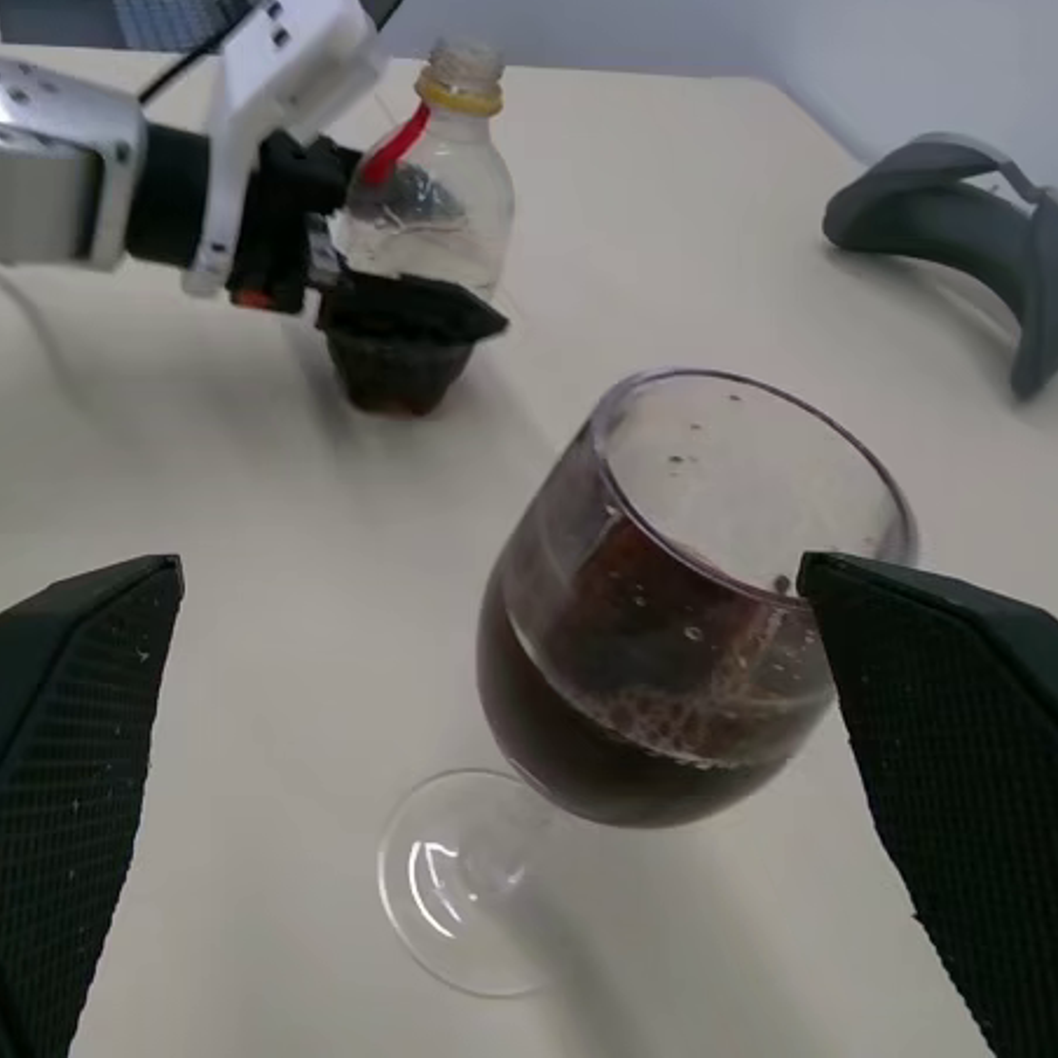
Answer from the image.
Question: Let me know the length of the bottle located at (429, 204).
Answer: about 0.082m

Question: Could you estimate how far the bottle located at (429, 204) is from the camera?
Answer: about 0.334m

